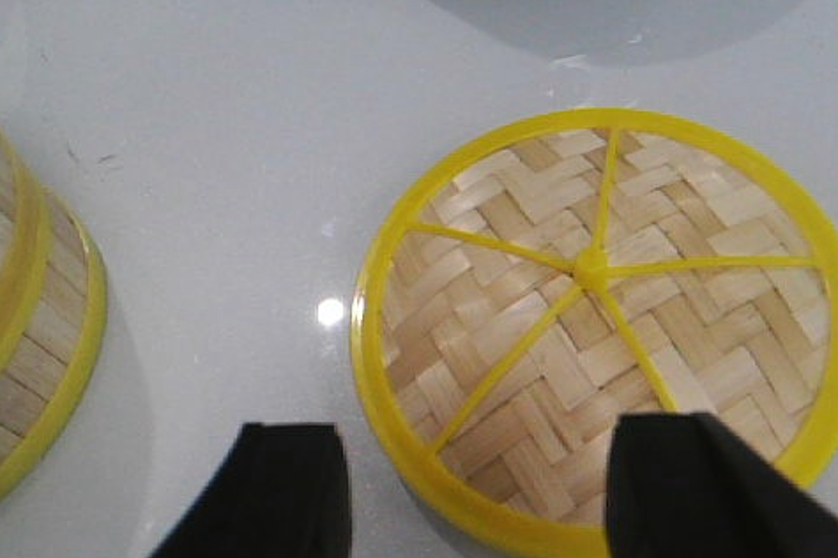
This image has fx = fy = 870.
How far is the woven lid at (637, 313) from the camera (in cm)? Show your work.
Actual span ≈ 21.9 cm
Edge pixels: (376, 430), (831, 227)
Span in pixels = √((831 − 376)² + (430 − 227)²) = 498 px
Depth = focal length × actual span ÷ span in pixels = 870 × 21.9 ÷ 498 = 38.3 cm
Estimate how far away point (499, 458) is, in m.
0.349
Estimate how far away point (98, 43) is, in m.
0.557
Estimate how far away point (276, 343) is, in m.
0.420
